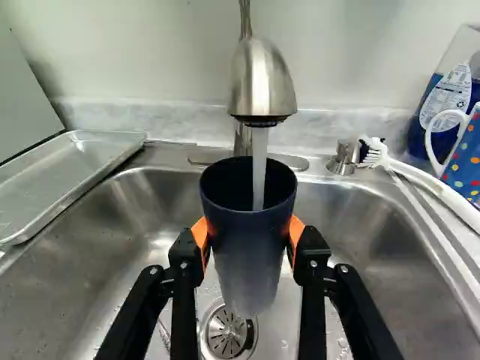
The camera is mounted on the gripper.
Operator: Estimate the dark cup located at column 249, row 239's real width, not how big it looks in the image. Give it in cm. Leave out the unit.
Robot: 6.0
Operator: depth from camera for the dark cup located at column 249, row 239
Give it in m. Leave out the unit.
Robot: 0.121
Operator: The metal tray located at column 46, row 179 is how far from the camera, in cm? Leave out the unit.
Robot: 34.8
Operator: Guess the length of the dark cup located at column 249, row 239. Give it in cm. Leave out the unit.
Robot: 15.9
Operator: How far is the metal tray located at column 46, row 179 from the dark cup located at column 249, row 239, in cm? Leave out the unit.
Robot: 46.7
